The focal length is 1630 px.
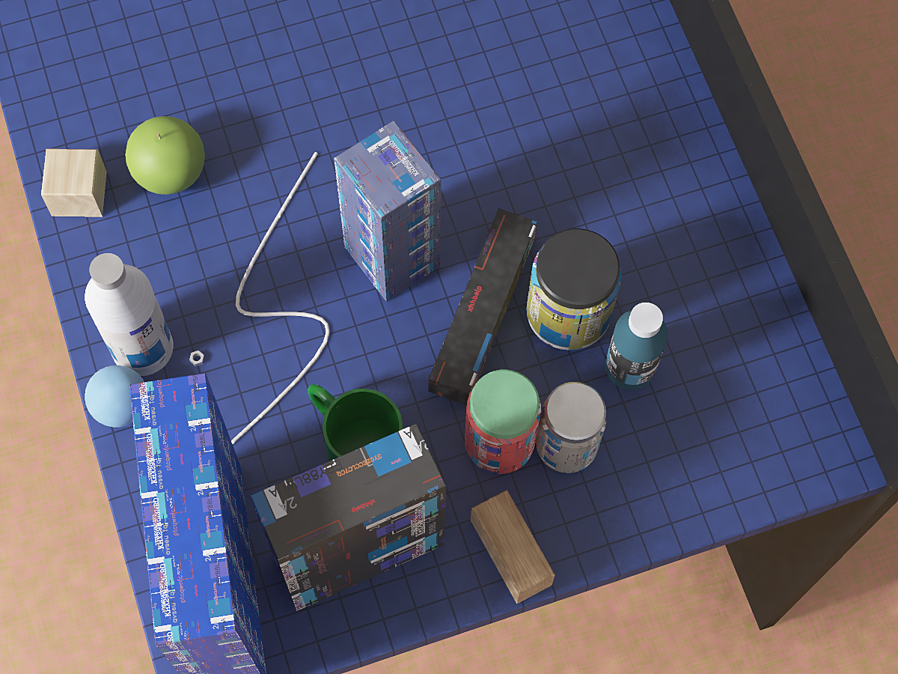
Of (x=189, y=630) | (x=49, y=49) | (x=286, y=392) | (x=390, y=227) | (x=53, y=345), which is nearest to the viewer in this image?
(x=189, y=630)

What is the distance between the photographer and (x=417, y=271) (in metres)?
1.625

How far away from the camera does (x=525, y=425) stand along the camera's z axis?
1468 millimetres

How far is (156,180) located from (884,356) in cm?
72.9

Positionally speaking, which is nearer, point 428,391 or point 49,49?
point 428,391

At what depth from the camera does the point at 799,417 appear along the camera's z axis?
5.256ft

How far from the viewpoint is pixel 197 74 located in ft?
5.689

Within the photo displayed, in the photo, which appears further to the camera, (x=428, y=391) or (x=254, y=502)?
(x=428, y=391)

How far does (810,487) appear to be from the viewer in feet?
5.171

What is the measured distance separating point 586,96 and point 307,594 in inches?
24.03

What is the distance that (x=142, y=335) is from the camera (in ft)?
4.993

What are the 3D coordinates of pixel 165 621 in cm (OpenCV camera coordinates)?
(-21.8, 21.9, 125.6)

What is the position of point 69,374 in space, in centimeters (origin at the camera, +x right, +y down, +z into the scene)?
(-54.1, 5.3, 232.6)

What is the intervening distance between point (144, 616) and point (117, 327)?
0.272 metres

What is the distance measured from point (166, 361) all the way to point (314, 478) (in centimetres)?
31.4

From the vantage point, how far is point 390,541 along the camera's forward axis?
144.8cm

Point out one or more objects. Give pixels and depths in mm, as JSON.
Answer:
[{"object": "bottle", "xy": [637, 347], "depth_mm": 1519}]

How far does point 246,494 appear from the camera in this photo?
156.7 cm
